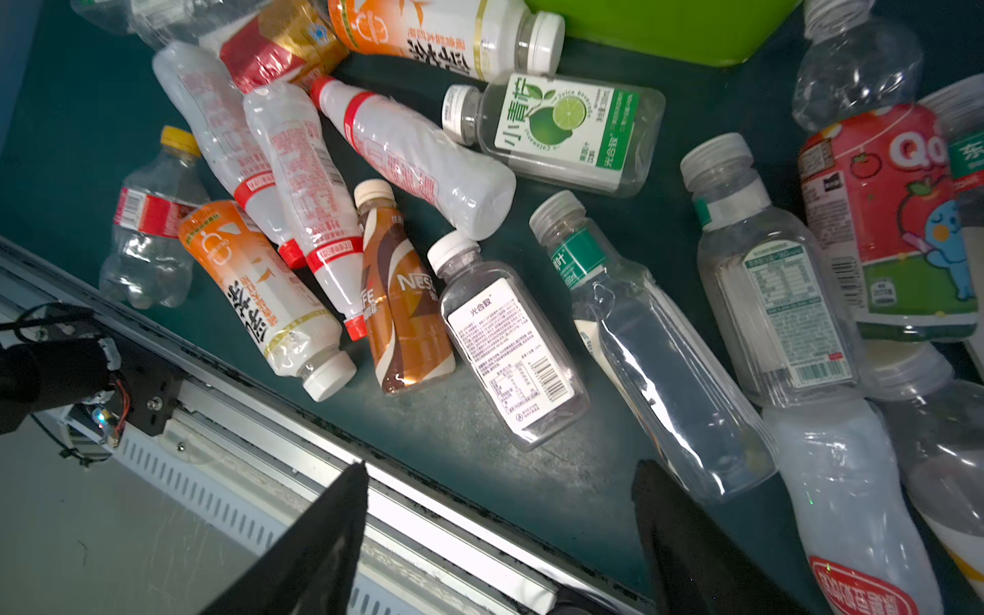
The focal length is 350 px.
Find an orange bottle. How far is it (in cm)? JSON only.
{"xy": [408, 334], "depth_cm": 24.8}
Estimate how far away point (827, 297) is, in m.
0.190
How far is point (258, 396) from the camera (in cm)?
34.5
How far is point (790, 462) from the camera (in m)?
0.208
